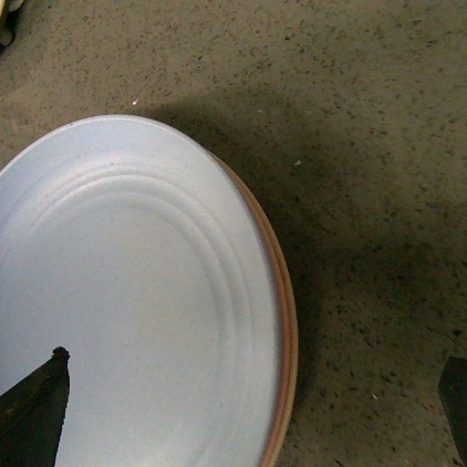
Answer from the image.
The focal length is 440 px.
fingertip distance (the pink plate near x=286, y=333): 2.6 inches
fingertip-to-light blue plate near x=109, y=344 distance: 5.4 inches
